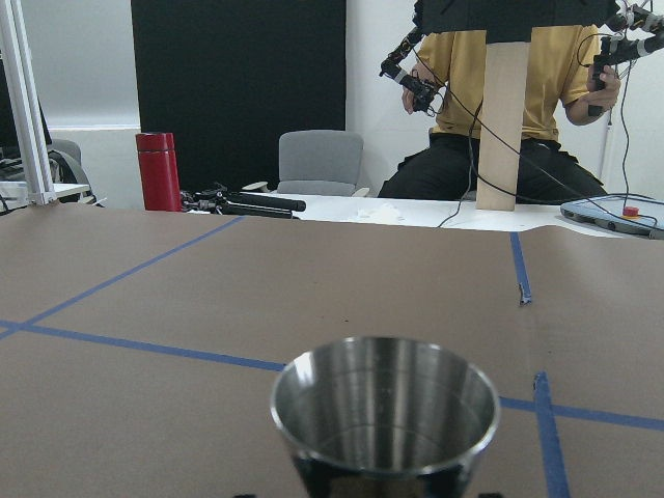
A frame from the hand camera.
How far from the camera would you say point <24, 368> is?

~339mm

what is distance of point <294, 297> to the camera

~452mm

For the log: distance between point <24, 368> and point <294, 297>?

~217mm

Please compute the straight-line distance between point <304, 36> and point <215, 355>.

~2327mm

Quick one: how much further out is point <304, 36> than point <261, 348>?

~2021mm

